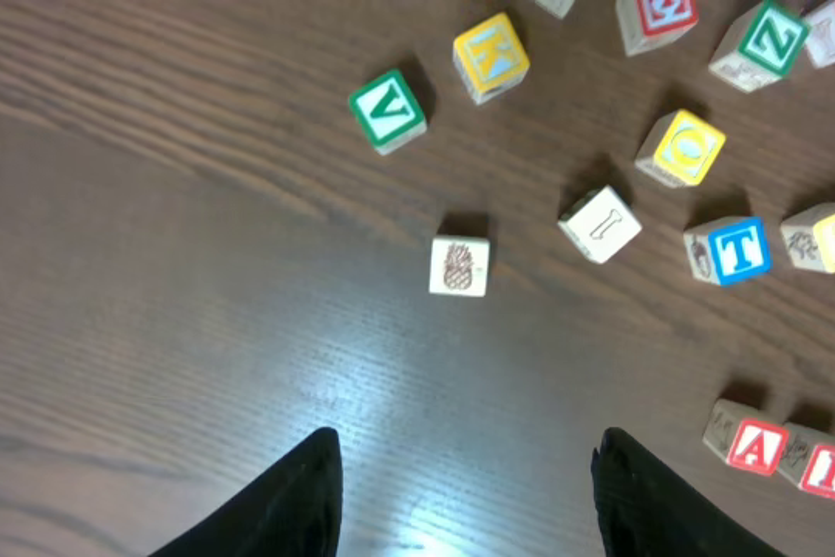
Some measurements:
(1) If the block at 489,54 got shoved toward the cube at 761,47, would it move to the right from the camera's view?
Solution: Yes.
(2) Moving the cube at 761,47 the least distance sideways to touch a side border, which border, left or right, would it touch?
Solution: Right.
